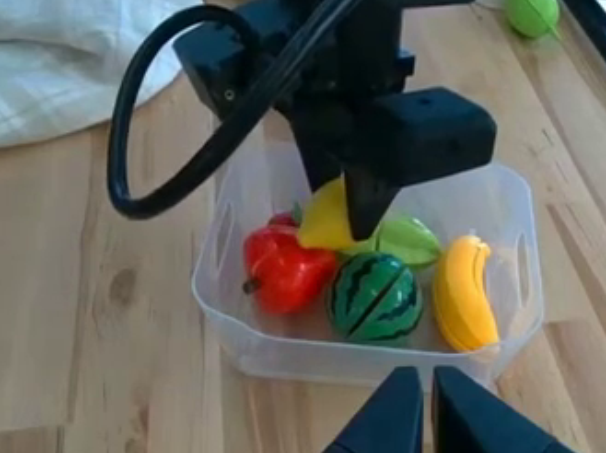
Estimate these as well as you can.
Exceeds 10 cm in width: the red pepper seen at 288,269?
No.

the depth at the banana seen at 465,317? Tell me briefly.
Maybe 38.6 cm.

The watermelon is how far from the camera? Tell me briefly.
Looks like 37.7 cm.

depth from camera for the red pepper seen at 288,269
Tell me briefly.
Looks like 38.0 cm.

